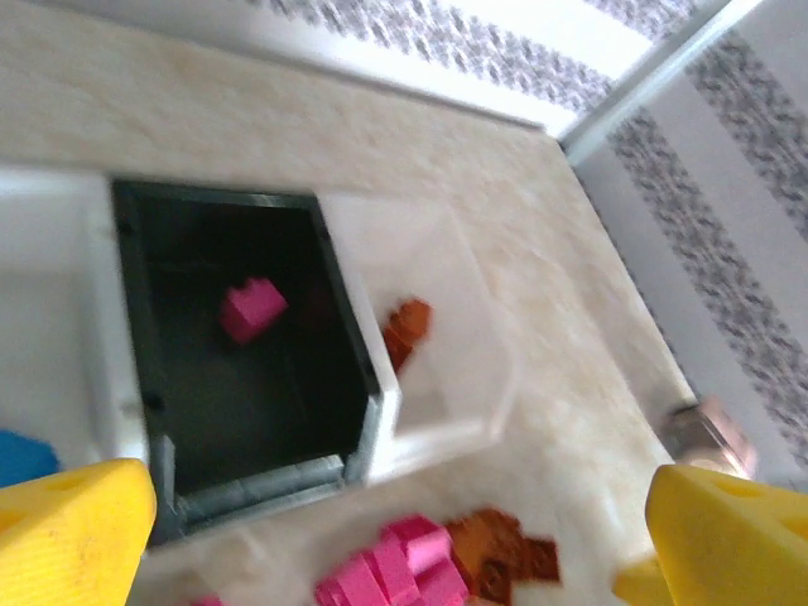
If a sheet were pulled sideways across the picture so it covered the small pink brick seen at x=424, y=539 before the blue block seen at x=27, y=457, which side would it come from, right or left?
right

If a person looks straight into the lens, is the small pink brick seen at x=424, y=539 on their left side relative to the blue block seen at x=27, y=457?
yes

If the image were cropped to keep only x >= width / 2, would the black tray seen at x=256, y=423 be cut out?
yes

